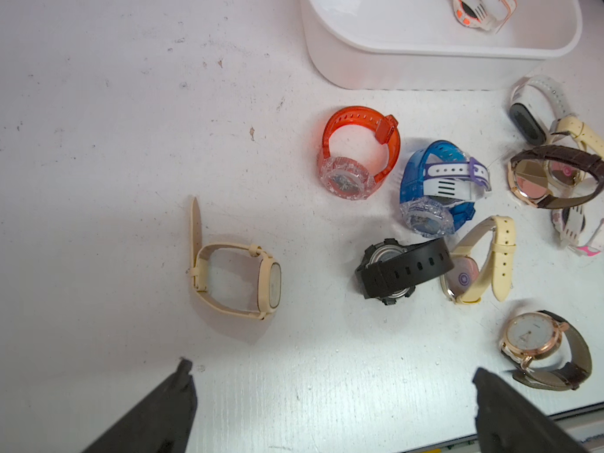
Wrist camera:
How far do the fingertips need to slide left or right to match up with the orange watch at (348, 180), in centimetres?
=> It's 1.3cm right.
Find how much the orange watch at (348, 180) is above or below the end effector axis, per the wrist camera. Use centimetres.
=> Nudge it 1.6cm up.
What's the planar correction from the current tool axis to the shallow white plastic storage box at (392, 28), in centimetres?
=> 6.0cm right and 11.7cm up in the tool frame.
